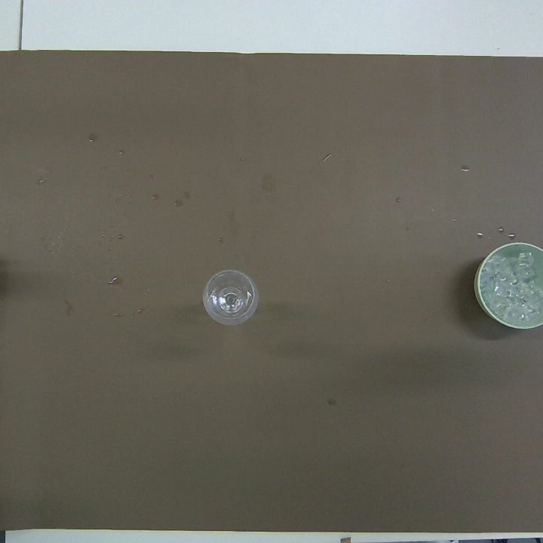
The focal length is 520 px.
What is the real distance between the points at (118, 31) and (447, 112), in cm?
59.0
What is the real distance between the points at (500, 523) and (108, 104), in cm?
93.6
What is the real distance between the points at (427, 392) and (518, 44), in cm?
62.7
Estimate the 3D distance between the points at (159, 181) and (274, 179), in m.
0.196
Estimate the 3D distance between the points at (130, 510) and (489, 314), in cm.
65.2
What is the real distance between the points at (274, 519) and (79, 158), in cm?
67.3
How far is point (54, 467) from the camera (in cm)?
82.0
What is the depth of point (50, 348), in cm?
84.6
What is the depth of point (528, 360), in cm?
84.2
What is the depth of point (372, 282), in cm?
85.1
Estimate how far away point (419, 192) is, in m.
0.876
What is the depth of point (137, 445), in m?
0.824
